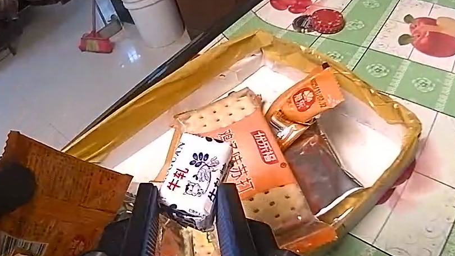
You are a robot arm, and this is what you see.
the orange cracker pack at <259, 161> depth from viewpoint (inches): 8
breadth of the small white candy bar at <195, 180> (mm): 19
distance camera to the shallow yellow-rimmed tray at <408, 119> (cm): 20
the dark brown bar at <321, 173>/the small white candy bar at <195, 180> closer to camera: small white candy bar
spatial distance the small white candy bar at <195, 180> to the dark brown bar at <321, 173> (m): 0.12
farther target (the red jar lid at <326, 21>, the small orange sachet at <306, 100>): red jar lid
